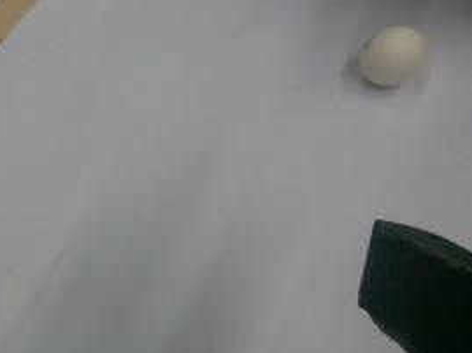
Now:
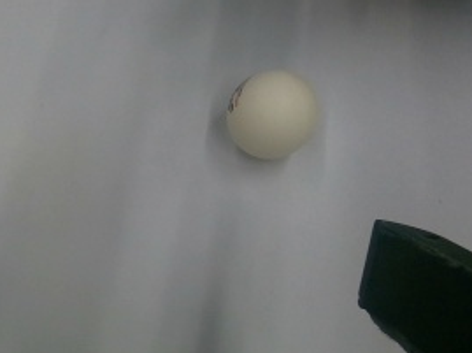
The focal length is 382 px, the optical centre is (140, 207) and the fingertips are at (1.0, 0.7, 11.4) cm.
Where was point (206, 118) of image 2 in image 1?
[344, 59]
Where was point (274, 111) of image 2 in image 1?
[395, 48]
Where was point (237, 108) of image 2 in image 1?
[370, 45]
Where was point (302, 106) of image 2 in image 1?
[416, 47]
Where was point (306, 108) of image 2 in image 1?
[418, 49]
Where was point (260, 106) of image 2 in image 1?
[386, 44]
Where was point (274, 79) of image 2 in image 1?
[400, 29]
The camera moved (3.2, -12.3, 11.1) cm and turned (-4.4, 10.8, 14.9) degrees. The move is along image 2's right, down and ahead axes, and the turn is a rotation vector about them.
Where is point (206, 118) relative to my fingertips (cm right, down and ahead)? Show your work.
Match in image 1: (344, 59)
Lens distortion: small
Without the rotation = (344, 59) rotated by (4.4, -10.8, -14.9) degrees = (220, -2)
Parallax in y = -2 - 118 = -120 px
Pixels from centre = -2 - 207 = -209 px
Depth = (focal length * move down - pixels from centre * move ahead) / parallax = (382 * (-12.3) - (-209) * 11.1) / (-120) = (-4698.6 - (-2319.9)) / (-120) = -2378.7 / (-120) = 19.8 cm
Right of the camera = (x - centre x) * depth / focal length = (206 - 140) * 19.8 / 382 = 3.4 cm
Down from the camera = (y - centre y) * depth / focal length = (118 - 207) * 19.8 / 382 = -4.6 cm
Offset = (right, down, depth) - fingertips = (3.4, -4.6, 19.8) - (1.0, 0.7, 11.4) = (2.4, -5.3, 8.4) cm
Between the fingers? no
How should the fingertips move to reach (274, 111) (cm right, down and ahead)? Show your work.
Match in image 1: (395, 48)
Lens distortion: small
Without the rotation = (395, 48) rotated by (4.4, -10.8, -14.9) degrees = (261, -20)
Parallax in y = -20 - 111 = -131 px
Pixels from centre = -20 - 207 = -227 px
Depth = (focal length * move down - pixels from centre * move ahead) / parallax = (382 * (-12.3) - (-227) * 11.1) / (-131) = (-4698.6 - (-2519.7)) / (-131) = -2178.9 / (-131) = 16.6 cm
Right of the camera = (x - centre x) * depth / focal length = (274 - 140) * 16.6 / 382 = 5.8 cm
Down from the camera = (y - centre y) * depth / focal length = (111 - 207) * 16.6 / 382 = -4.2 cm
Offset = (right, down, depth) - fingertips = (5.8, -4.2, 16.6) - (1.0, 0.7, 11.4) = (4.8, -4.9, 5.2) cm
Between the fingers? no
